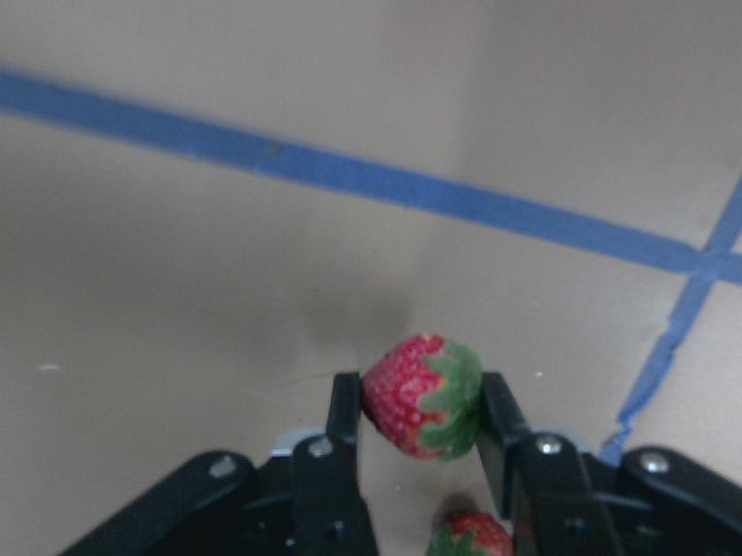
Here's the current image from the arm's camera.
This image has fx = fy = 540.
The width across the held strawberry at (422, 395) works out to 2.9 cm.
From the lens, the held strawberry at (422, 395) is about 13.2 cm away.
